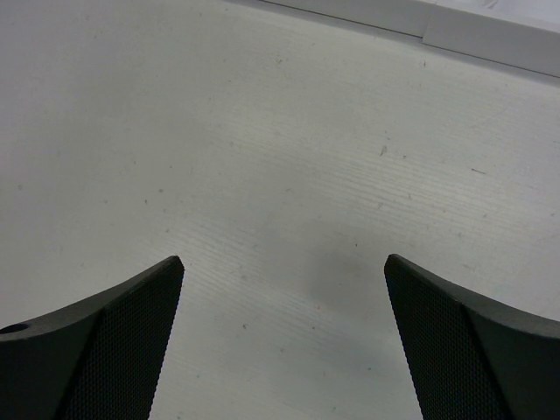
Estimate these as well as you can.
1. Compute the depth of point [101, 243] in camera coordinates. (in centimetres) Roughly is fine.
Depth: 28 cm.
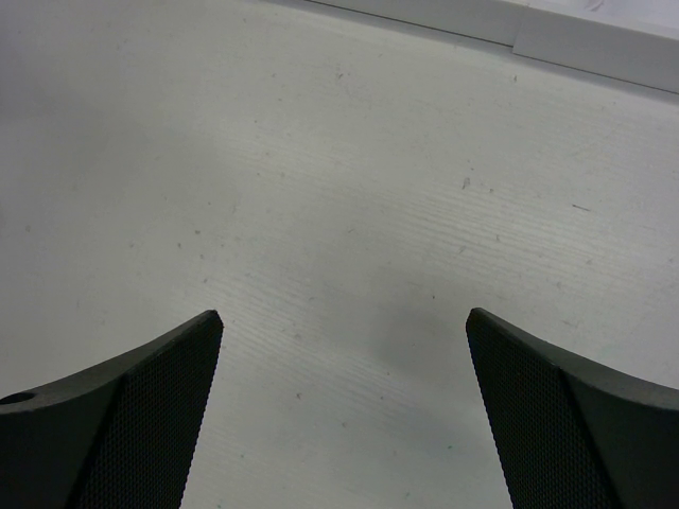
2. Compute the depth of point [643, 363] in camera coordinates. (in centimetres) Roughly is fine.
Depth: 22 cm.
